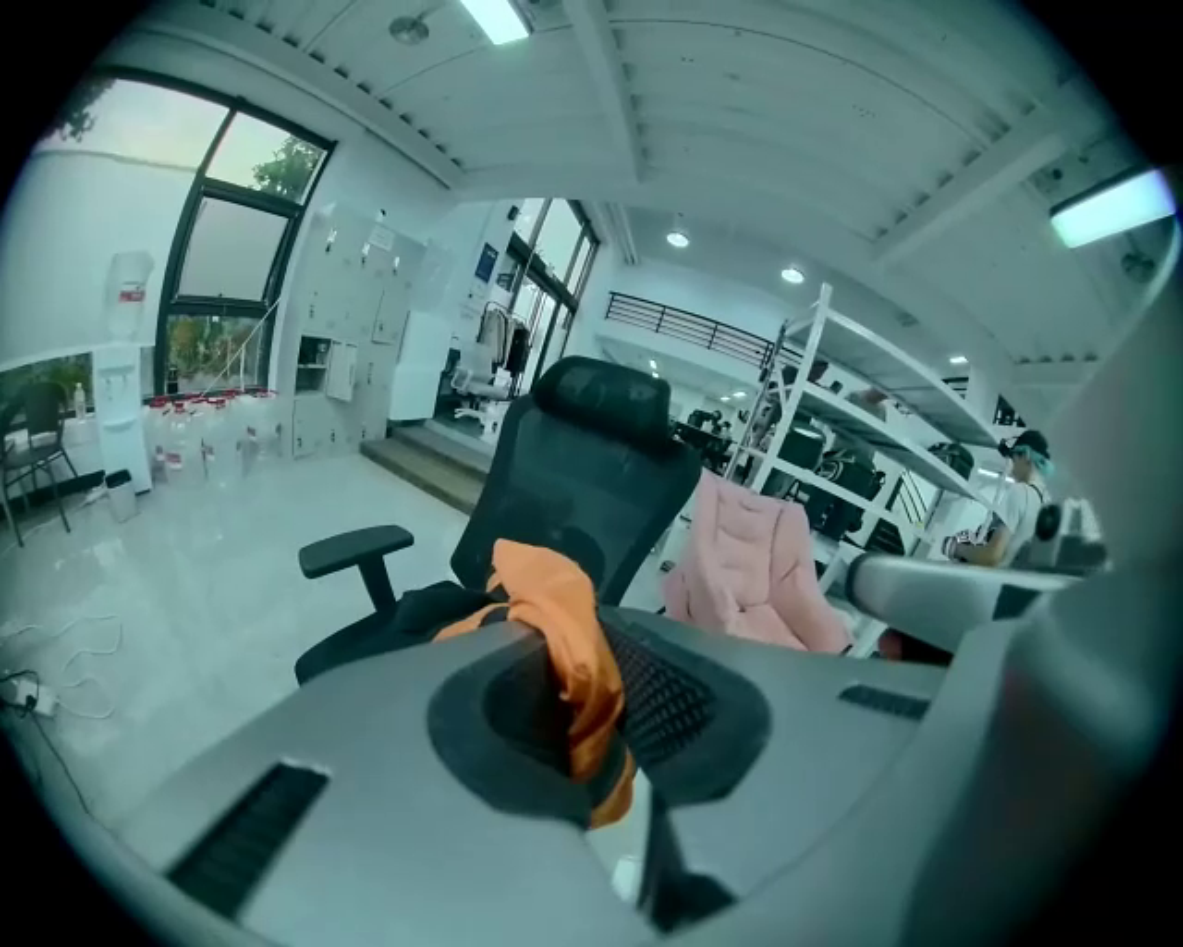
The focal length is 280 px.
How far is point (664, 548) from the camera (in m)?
1.996
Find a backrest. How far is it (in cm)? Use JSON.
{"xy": [588, 478], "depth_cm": 66.8}
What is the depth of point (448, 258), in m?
2.141
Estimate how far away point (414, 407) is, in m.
2.412
